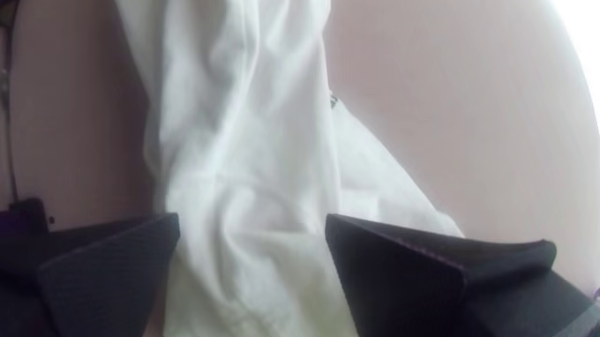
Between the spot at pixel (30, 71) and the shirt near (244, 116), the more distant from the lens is the spot at pixel (30, 71).
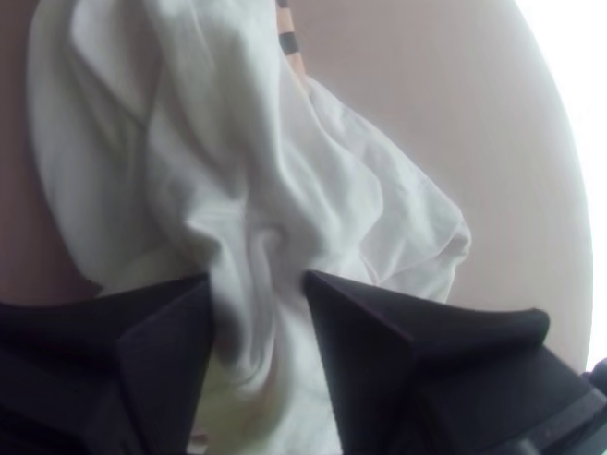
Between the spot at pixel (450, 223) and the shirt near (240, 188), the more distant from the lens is the spot at pixel (450, 223).
